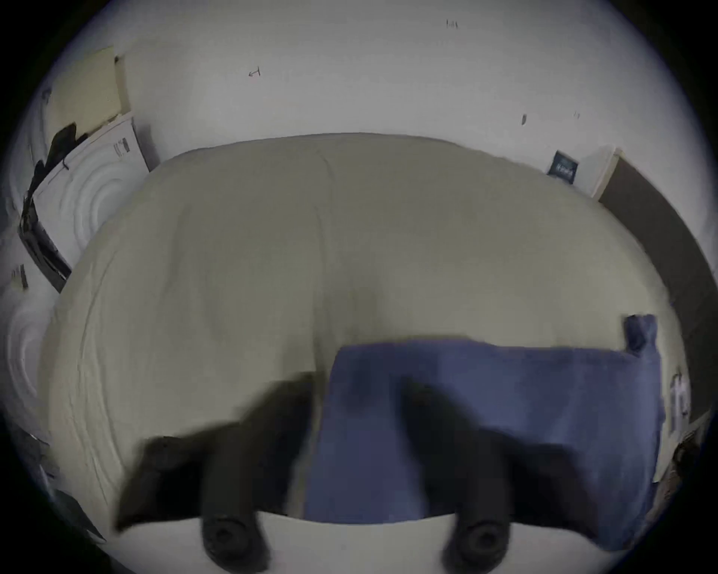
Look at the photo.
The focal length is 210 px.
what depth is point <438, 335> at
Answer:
It's about 15.7 centimeters away.
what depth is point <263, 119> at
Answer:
It's about 55.3 centimeters away.
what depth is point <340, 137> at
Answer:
It's about 53.5 centimeters away.
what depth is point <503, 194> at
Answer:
It's about 33.4 centimeters away.
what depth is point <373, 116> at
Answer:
It's about 55.4 centimeters away.
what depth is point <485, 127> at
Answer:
It's about 52.4 centimeters away.
